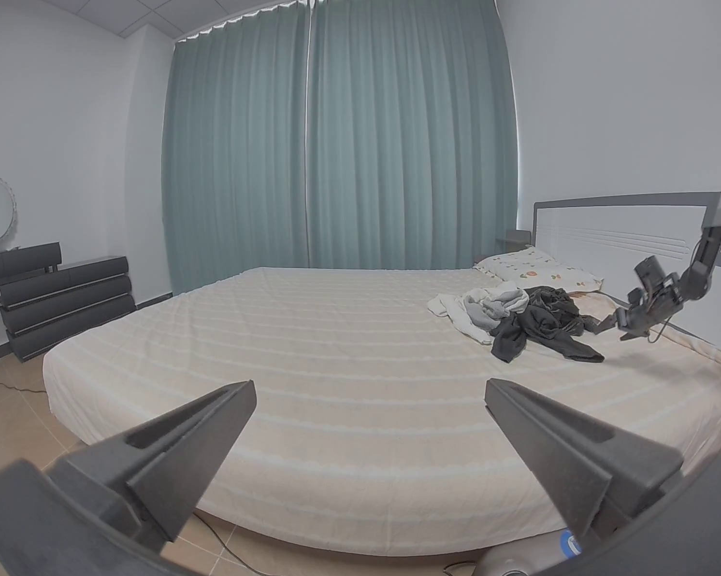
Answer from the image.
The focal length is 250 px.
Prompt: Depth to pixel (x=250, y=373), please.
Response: Pixel (x=250, y=373) sits 22in from the camera.

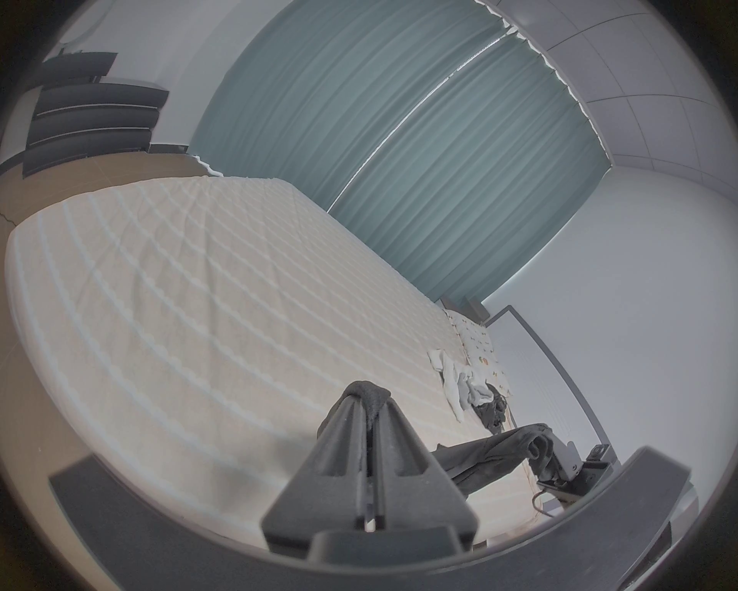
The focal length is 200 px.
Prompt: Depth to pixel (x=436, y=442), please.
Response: Pixel (x=436, y=442) sits 19in from the camera.

